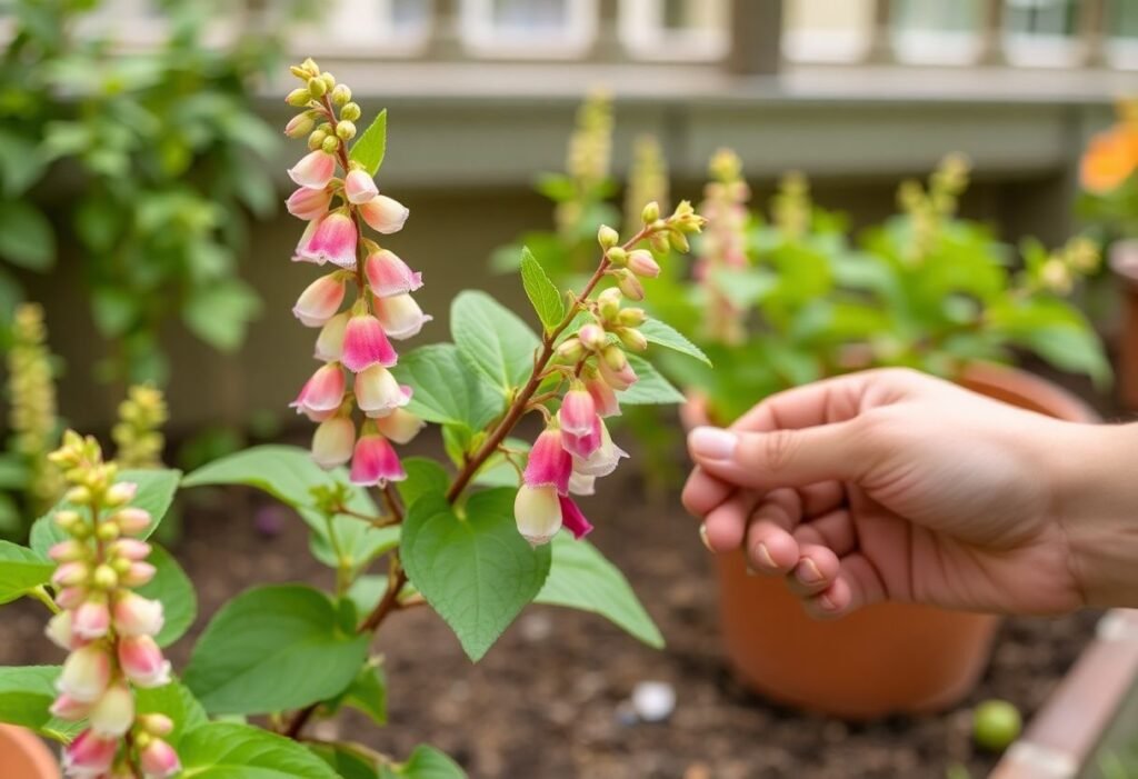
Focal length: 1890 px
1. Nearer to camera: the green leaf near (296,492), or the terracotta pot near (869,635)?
the green leaf
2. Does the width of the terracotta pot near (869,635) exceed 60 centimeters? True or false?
false
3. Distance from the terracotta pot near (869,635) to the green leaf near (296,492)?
494 millimeters
